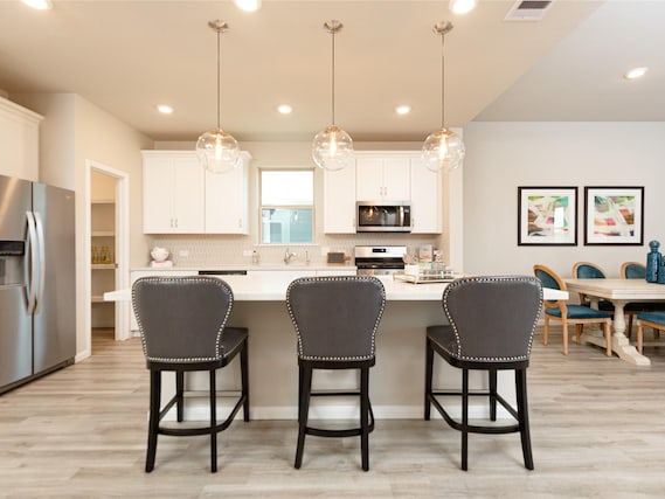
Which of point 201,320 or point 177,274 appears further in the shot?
point 177,274

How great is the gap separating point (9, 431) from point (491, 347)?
282 cm

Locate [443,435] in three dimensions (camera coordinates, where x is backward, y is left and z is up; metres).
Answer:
(-2.22, -0.65, -1.09)

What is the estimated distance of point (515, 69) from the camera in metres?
3.16

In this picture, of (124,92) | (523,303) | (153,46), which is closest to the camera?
(523,303)

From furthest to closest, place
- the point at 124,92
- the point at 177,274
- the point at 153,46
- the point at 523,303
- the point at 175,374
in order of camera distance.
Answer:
the point at 177,274 > the point at 124,92 > the point at 153,46 > the point at 175,374 > the point at 523,303

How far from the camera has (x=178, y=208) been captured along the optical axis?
4.99m

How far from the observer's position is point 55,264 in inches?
131

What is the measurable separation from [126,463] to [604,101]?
18.9 ft

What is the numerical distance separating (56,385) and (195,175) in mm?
2839

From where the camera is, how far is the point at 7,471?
6.25 ft

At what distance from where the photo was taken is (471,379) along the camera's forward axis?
242 centimetres

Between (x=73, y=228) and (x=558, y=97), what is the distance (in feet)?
17.6

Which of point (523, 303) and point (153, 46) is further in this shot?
point (153, 46)

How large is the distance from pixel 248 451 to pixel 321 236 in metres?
3.51

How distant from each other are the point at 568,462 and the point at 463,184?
3.89m

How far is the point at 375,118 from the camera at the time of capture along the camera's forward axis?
443 cm

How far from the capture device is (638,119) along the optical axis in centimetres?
517

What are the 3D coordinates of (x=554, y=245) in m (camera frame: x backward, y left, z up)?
(-5.26, -3.11, 0.05)

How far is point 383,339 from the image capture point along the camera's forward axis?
2409 millimetres

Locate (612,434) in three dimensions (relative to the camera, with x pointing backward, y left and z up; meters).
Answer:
(-2.22, -1.66, -1.09)

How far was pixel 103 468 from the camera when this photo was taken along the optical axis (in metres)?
1.94
